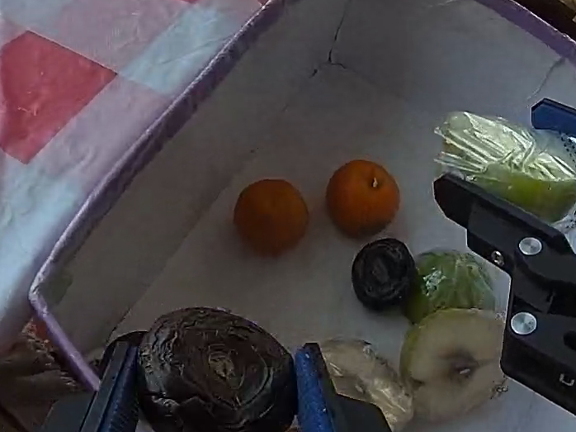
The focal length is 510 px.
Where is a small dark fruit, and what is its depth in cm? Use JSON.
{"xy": [384, 271], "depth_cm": 27.2}
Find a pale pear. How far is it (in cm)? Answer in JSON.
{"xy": [454, 360], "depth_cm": 23.5}
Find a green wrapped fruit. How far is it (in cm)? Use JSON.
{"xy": [454, 281], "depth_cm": 26.3}
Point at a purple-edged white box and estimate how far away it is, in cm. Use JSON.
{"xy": [136, 173], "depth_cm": 18.1}
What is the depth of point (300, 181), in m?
0.320
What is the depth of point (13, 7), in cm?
21.6
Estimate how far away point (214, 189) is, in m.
0.290
